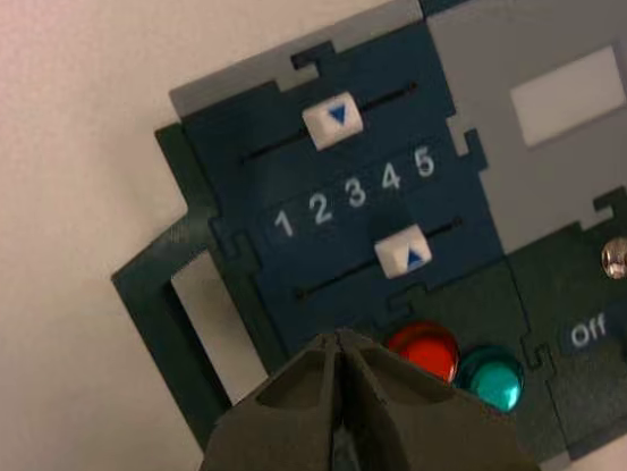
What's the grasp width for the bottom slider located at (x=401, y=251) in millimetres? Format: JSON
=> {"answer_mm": 20}
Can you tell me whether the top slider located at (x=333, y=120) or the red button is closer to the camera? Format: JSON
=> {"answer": "top slider"}
